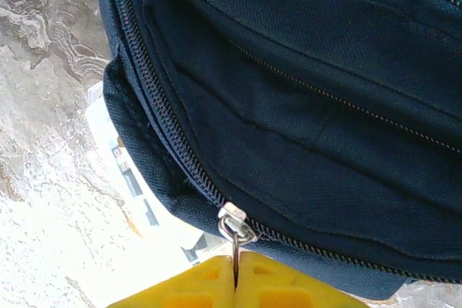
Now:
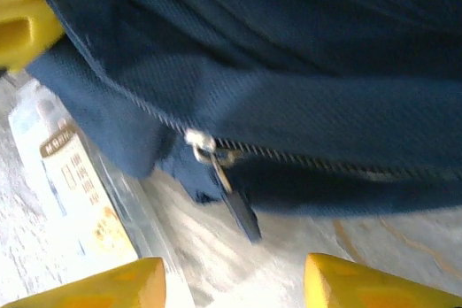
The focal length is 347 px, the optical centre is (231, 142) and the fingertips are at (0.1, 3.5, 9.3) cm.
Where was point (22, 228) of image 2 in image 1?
[87, 204]
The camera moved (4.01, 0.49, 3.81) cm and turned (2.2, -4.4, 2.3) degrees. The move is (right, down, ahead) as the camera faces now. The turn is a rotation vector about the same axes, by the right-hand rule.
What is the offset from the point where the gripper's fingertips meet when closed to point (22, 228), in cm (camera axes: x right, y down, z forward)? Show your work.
Match in image 1: (87, 204)
Lens distortion: small
Without the rotation = (87, 204) rotated by (-2.2, 4.4, -2.3) degrees = (119, 221)
Disparity in x = 119 - 22 = 97 px
Pixels from centre = 119 - 231 = -112 px
Depth = (focal length × move right - pixels from centre × move ahead) / disparity = (347 × 4.01 - (-112) × 3.81) / 97 = (1391.47 - (-426.72)) / 97 = 1818.19 / 97 = 18.7 cm
Right of the camera ≈ -11.4 cm
Down from the camera ≈ 4.8 cm
Offset = (right, down, depth) - fingertips = (-11.4, 4.8, 18.7) - (0.1, 3.5, 9.3) = (-11.5, 1.3, 9.4) cm
Between the fingers? no
